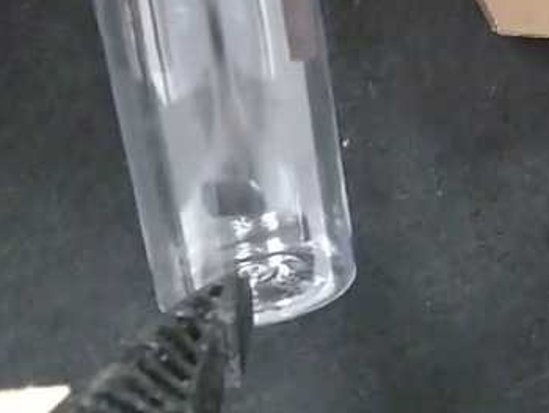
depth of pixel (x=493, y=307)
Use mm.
I'd estimate 186 millimeters.
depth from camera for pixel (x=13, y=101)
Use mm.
164 millimeters.
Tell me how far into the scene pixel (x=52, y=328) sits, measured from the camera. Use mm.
Its depth is about 178 millimeters.
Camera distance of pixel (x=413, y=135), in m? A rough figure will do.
Maybe 0.17 meters.
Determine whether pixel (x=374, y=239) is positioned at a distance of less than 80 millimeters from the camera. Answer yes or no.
no
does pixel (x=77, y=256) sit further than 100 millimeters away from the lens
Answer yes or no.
yes
